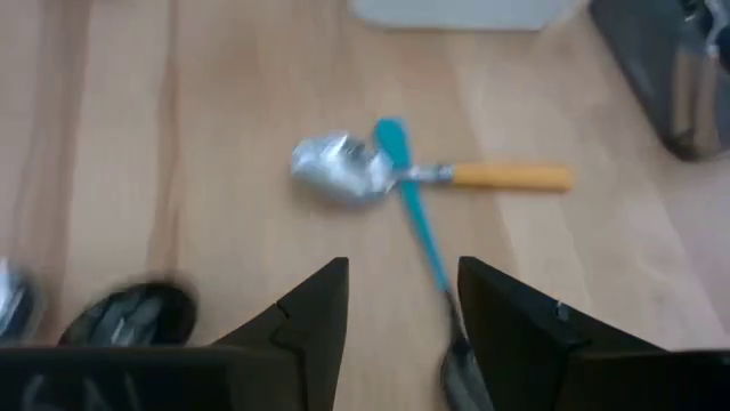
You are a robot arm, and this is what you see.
Input: How far forward along the gripper's axis does the orange-handled spoon at pixel (491,175) sit relative to the gripper's fingertips?
Output: 5.0 inches
Input: Is the orange-handled spoon at pixel (491,175) located at the right of the gripper, in this picture?
Output: yes
Input: How far must the end effector move forward until its tips are level with the blue-handled spoon at pixel (415,216)?
Output: 4.1 inches
Input: For the blue-handled spoon at pixel (415,216), what's the left/right correction for the gripper?
Output: right: 0.7 inches
